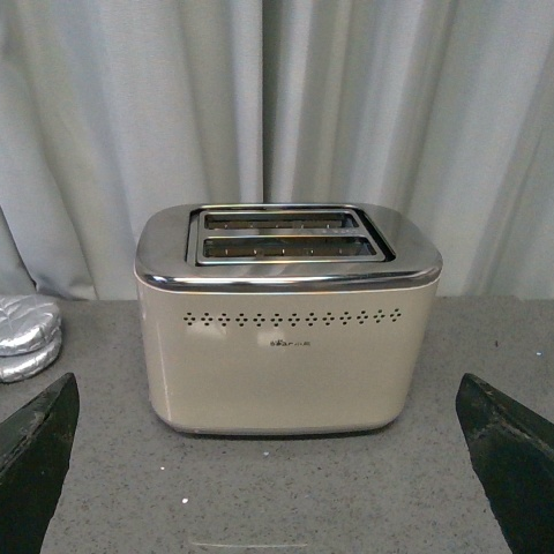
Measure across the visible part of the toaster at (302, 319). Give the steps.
True size ≈ 23.2 cm
Opposite edges: (141, 319), (426, 319)
Apparent size = 426 - 141 = 285 px
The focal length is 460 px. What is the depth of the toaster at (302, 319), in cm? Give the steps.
Depth = focal length * true size / apparent size = 460 * 23.2 / 285 = 37.4 cm
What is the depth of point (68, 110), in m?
0.542
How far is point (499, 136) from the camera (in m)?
0.538
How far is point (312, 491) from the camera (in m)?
0.388
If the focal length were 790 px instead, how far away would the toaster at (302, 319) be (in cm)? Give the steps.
Depth = focal length * true size / apparent size = 790 * 23.2 / 285 = 64.3 cm
